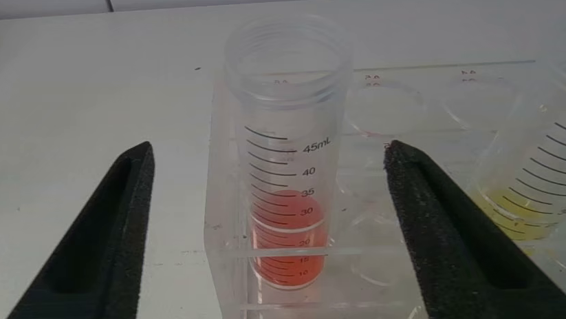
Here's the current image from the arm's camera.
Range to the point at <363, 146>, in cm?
25.5 centimetres
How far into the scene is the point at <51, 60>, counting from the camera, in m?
0.309 metres
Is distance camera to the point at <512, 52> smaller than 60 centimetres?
Yes
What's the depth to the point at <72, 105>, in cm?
27.9 centimetres
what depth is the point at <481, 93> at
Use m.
0.288 metres
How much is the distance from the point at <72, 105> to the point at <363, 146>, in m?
0.186 metres
